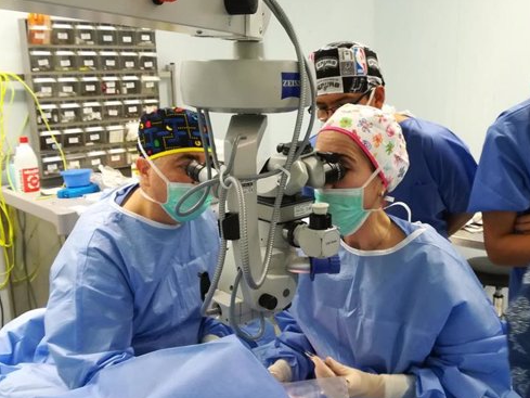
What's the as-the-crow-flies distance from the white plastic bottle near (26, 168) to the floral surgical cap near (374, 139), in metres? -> 1.30 metres.
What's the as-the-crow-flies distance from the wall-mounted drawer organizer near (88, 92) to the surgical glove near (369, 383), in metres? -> 1.53 metres.
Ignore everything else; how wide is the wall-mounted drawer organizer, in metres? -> 0.41 metres.
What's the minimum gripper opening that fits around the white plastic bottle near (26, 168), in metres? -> 0.07 metres.
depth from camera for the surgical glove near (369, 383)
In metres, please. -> 1.31 metres.
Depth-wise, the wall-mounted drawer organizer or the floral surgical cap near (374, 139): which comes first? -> The floral surgical cap.
